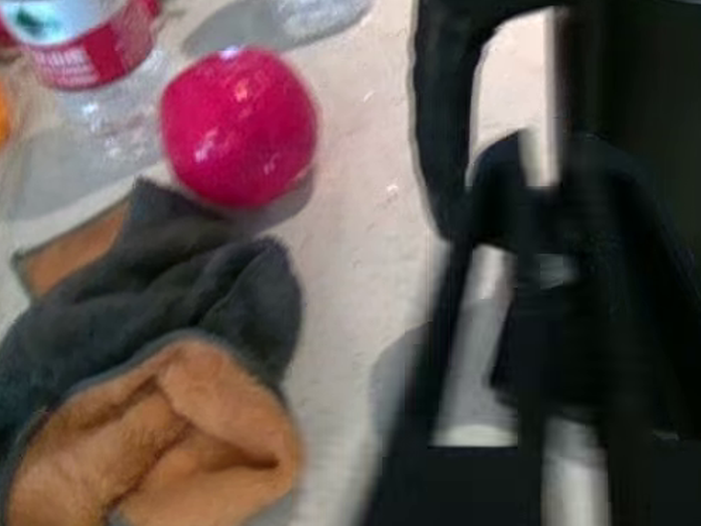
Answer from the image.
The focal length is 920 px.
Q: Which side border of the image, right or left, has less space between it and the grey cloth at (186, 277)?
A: left
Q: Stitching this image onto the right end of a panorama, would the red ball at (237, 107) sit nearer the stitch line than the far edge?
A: yes
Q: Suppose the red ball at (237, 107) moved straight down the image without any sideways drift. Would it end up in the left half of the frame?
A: yes
